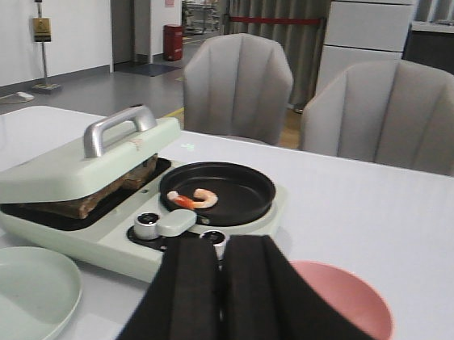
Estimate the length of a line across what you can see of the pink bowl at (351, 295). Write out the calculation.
Real size ≈ 10.7 cm
Opposite edges: (305, 260), (392, 328)
Apparent size = √((392 − 305)² + (328 − 260)²) = 110 px
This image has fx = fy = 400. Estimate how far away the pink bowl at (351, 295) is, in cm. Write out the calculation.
Distance from the camera = focal length × real size / apparent size = 400 × 10.7 / 110 = 38.9 cm
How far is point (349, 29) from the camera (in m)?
2.975
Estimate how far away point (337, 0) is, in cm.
295.2
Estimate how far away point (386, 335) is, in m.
0.352
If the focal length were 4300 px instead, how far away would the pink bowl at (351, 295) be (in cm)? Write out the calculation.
Distance from the camera = focal length × real size / apparent size = 4300 × 10.7 / 110 = 418.3 cm
